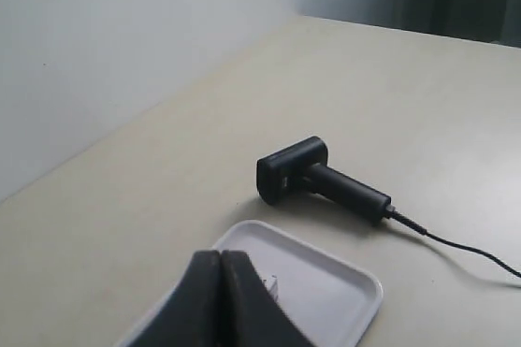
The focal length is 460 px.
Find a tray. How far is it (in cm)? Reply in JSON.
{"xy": [334, 299], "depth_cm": 48.6}
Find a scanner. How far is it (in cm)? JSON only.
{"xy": [315, 180], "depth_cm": 60.0}
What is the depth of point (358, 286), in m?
0.49
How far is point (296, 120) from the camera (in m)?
0.77
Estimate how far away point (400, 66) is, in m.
0.85
